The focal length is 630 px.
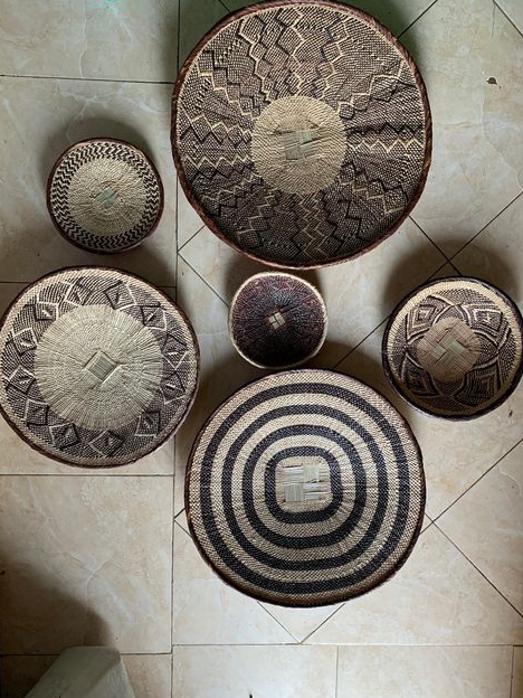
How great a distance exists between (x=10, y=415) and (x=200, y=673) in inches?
34.2

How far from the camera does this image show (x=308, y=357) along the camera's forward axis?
1599 millimetres

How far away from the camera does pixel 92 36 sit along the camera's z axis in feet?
5.41

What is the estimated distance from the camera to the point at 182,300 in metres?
1.68

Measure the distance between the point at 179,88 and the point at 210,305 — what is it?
1.76 feet

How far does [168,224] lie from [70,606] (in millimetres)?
1055

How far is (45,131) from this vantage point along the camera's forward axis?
165 centimetres

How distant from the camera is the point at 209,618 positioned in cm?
170

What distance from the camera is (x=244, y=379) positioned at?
66.3 inches

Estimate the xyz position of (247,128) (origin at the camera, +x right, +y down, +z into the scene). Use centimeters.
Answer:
(-4, -56, 161)

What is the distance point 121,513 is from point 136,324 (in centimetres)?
51

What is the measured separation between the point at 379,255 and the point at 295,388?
0.43 meters

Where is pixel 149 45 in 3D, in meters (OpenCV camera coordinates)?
(-0.29, -0.79, 1.65)

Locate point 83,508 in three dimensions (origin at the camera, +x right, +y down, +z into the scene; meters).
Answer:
(-0.47, 0.42, 1.68)

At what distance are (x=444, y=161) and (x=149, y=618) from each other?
146 cm

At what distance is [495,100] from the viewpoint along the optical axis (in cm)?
169

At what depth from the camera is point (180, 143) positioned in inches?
60.4

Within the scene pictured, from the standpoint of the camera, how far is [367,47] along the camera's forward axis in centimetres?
155
